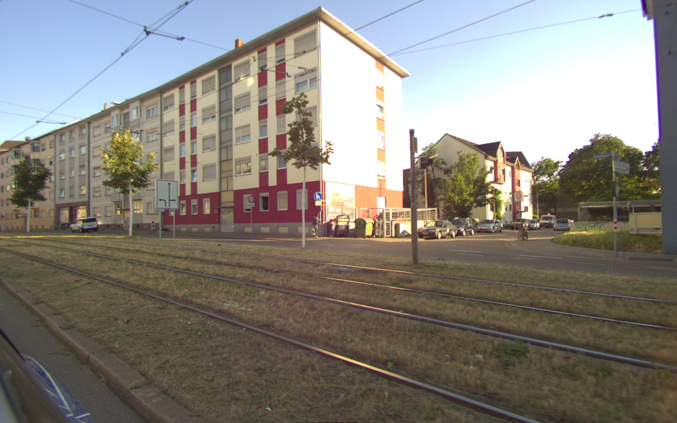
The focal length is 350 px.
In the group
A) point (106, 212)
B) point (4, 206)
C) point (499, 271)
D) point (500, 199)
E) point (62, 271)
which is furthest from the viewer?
point (4, 206)

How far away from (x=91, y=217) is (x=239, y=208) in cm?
2550

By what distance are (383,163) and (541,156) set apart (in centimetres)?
6378

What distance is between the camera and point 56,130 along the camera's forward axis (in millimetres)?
55512

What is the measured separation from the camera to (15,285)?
7.02 m

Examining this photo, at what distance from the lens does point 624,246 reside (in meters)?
14.7

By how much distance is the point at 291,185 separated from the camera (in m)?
27.3

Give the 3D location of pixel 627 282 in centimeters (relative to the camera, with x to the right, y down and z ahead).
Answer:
(548, 131, 654)

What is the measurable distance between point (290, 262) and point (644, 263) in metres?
11.7

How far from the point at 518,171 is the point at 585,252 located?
51992mm

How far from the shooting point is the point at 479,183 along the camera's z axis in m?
42.8

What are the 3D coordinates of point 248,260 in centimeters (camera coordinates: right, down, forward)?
(-242, 139, 1007)

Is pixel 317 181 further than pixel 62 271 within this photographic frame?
Yes

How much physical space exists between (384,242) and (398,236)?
6717 mm

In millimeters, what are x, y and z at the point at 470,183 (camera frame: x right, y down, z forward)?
(15556, -2997, 39778)

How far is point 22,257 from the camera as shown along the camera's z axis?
11243mm

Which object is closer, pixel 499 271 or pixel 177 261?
pixel 499 271

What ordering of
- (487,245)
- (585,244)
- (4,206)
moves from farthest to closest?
1. (4,206)
2. (487,245)
3. (585,244)

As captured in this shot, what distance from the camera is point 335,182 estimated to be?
26.7 meters

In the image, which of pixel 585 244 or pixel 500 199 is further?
pixel 500 199

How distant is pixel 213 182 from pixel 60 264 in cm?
2456

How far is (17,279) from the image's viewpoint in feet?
24.7

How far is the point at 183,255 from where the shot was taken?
11.8m
